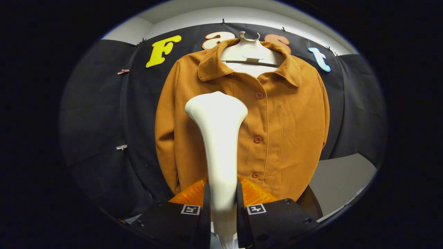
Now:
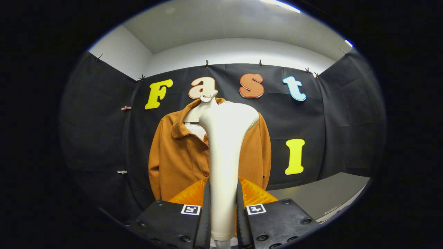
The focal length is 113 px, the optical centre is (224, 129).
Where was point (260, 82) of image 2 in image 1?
[286, 44]
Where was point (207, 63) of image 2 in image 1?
[223, 21]
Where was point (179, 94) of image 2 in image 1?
[189, 47]
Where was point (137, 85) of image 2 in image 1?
[137, 48]
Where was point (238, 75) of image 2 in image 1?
[261, 34]
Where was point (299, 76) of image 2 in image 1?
[322, 50]
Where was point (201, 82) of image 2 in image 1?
[218, 36]
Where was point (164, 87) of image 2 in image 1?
[170, 43]
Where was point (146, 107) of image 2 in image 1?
[147, 65]
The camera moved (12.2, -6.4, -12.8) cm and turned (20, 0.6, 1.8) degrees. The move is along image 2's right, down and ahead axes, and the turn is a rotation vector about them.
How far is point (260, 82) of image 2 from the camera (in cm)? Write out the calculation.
Match in image 1: (286, 44)
Lens distortion: too large to triangulate
Depth ≈ 81.5 cm
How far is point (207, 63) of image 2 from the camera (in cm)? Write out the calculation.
Match in image 1: (223, 21)
Lens distortion: too large to triangulate
Depth ≈ 91.2 cm
